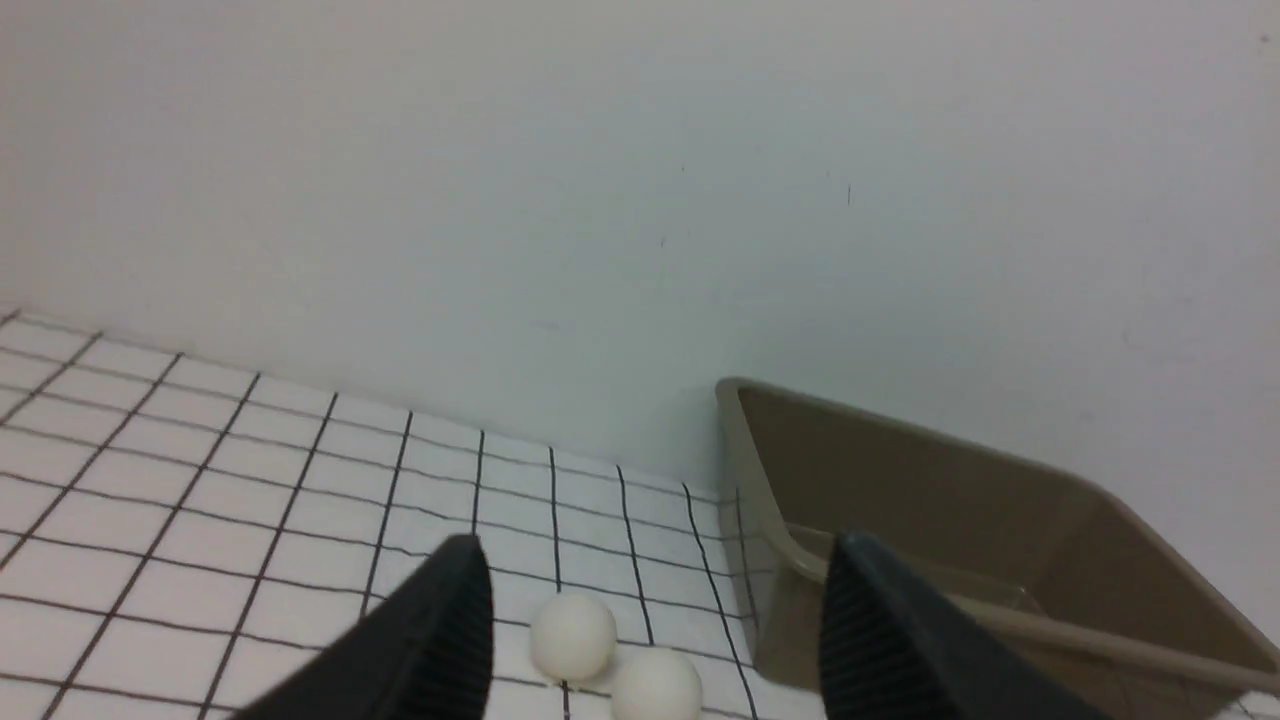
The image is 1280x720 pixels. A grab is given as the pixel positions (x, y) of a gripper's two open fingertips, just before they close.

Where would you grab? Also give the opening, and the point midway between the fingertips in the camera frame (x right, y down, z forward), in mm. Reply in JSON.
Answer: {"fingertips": [[486, 659], [641, 653]], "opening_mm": 81, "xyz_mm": [-36, 134, 425]}

